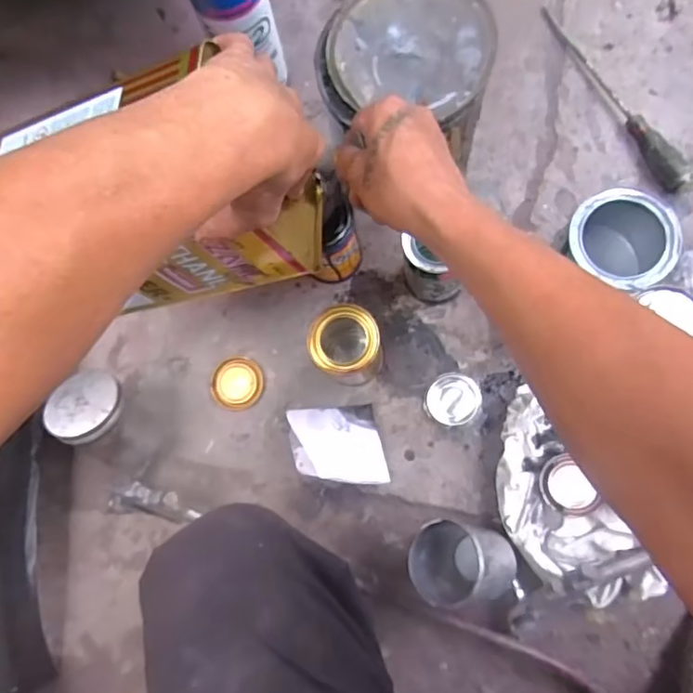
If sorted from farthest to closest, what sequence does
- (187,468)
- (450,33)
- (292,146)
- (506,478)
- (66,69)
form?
(66,69) > (187,468) > (506,478) > (450,33) > (292,146)

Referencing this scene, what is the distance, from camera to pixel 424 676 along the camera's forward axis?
2.147 feet

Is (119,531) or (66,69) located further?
(66,69)

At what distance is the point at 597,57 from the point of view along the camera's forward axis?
0.73m

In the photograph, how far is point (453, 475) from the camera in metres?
0.67

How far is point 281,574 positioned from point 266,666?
0.06 meters

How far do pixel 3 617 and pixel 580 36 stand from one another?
966 mm

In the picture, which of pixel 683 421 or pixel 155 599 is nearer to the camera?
pixel 683 421

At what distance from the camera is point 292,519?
69.2 cm

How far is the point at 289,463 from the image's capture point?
27.33 inches

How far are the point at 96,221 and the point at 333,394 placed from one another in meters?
0.52

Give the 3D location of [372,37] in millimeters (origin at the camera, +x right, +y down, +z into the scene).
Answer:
(24, -291, 542)

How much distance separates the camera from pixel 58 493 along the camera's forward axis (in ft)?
2.38

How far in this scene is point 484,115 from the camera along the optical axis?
2.419 ft

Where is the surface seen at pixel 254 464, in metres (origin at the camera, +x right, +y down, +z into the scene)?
(-0.111, 0.142, 0.697)

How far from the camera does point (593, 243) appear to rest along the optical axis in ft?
2.24

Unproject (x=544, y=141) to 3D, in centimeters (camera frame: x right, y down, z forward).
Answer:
(24.9, -25.7, 72.2)

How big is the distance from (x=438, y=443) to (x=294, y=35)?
22.17 inches

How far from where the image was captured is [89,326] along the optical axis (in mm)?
209

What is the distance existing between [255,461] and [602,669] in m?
0.45

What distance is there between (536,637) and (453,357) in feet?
1.05

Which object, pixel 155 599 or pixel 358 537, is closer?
pixel 155 599

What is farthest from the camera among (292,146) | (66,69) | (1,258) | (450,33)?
(66,69)
